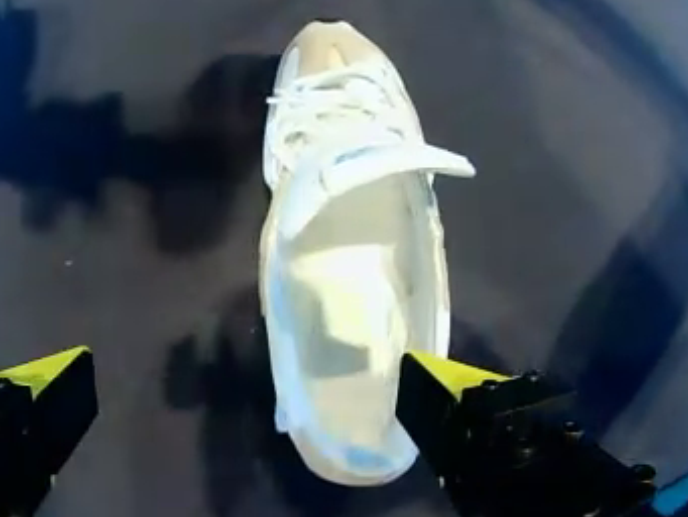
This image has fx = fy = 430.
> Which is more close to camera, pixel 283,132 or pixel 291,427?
Looks like pixel 291,427.
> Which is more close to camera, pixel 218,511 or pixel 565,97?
Looks like pixel 218,511.
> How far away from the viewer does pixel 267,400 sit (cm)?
That's 27.5 cm.
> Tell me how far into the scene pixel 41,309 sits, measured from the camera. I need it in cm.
Close to 27.0 cm.
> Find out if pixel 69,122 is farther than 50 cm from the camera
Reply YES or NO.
NO
